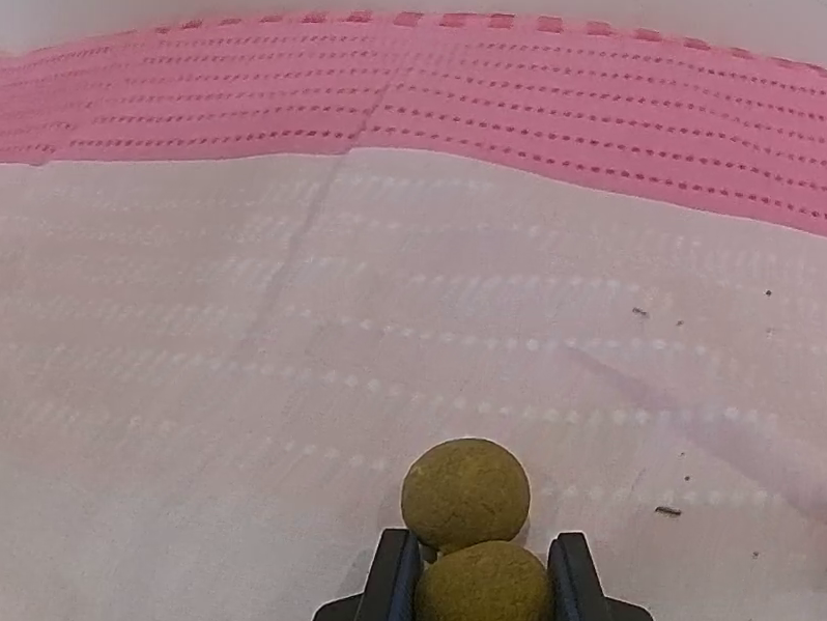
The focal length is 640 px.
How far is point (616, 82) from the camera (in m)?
0.258
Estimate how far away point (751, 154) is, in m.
0.231
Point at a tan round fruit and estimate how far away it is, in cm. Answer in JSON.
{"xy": [485, 596], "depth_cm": 10.5}
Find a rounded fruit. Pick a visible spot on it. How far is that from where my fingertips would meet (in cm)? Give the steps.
Where the fingertips would meet: pixel (484, 560), depth ≈ 12.9 cm
Rounded fruit: pixel (462, 488), depth ≈ 12.0 cm
Forward = object depth - fingertip depth = 12.0 - 12.9 = -0.9 cm
Right of the fingertips ≈ -0.4 cm
Down from the fingertips ≈ -1.7 cm
Distance = sqrt(forward^2 + right^2 + down^2) = sqrt((-0.9)^2 + (-0.4)^2 + (-1.7)^2) = 2.0 cm
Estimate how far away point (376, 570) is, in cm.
10.4
